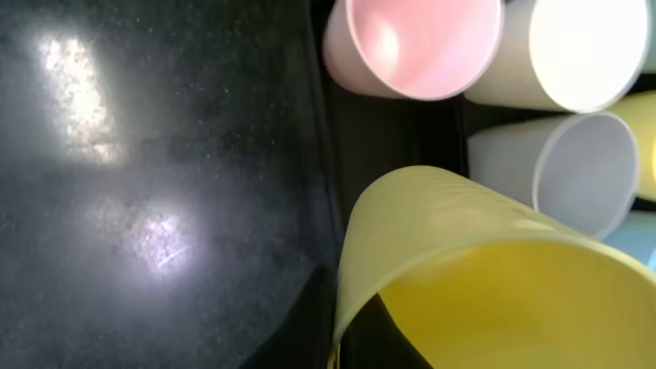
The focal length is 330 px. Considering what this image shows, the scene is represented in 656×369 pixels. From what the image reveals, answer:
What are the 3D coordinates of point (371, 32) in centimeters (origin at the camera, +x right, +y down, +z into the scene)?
(3.3, -9.9, 21.5)

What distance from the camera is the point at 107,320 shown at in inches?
7.99

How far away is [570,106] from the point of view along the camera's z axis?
0.170m

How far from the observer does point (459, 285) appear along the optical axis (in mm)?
123

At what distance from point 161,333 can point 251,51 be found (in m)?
0.190

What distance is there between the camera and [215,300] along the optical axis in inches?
8.72

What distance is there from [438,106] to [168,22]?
17.5 centimetres

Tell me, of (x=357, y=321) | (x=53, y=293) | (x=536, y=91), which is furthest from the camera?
(x=53, y=293)

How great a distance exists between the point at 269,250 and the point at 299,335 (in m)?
0.166

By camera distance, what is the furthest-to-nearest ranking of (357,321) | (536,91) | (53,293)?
(53,293), (536,91), (357,321)

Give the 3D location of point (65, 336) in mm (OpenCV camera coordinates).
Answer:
(-153, 91, 197)

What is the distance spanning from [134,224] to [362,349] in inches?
7.21

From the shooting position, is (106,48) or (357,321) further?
(106,48)

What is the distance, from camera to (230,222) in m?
0.217

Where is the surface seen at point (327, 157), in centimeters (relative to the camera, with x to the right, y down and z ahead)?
(0.5, -1.9, 22.9)

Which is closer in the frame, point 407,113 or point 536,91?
point 536,91

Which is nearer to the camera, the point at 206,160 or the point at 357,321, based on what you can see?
the point at 357,321

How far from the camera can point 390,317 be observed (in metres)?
0.073

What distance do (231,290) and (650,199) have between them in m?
0.275

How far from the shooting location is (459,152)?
0.692 feet

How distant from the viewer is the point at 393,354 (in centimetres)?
6.1

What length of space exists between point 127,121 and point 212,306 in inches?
5.06

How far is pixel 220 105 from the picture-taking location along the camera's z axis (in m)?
0.206
